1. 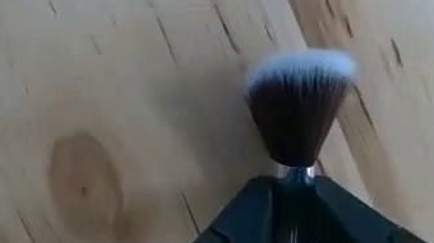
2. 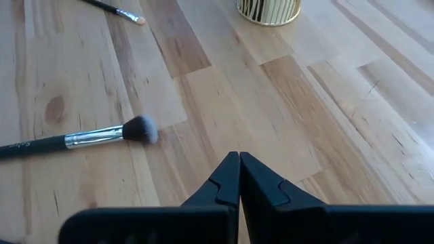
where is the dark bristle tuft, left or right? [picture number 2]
left
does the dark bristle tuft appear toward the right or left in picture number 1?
right
